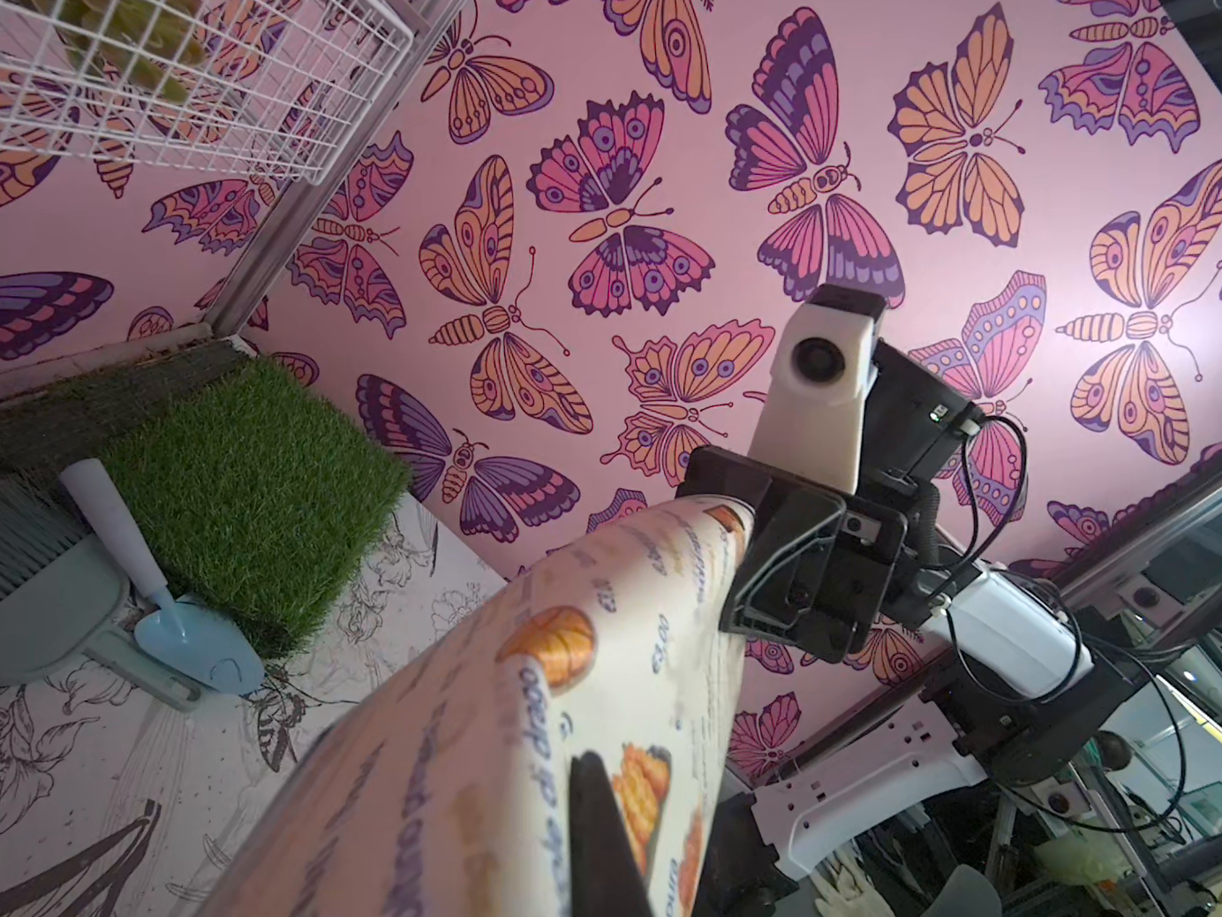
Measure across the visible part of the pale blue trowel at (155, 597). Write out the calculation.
True size ≈ 17.9 cm
Endpoints: (70, 496), (237, 695)
Size in the image = √((237 − 70)² + (695 − 496)²) = 260 px
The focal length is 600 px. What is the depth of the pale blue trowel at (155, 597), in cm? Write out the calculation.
Distance = focal length × true size ÷ size in the image = 600 × 17.9 ÷ 260 = 41.3 cm
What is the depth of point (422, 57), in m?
0.661
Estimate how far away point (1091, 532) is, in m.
0.778
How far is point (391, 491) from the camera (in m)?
0.706
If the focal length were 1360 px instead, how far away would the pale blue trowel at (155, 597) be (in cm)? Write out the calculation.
Distance = focal length × true size ÷ size in the image = 1360 × 17.9 ÷ 260 = 93.6 cm
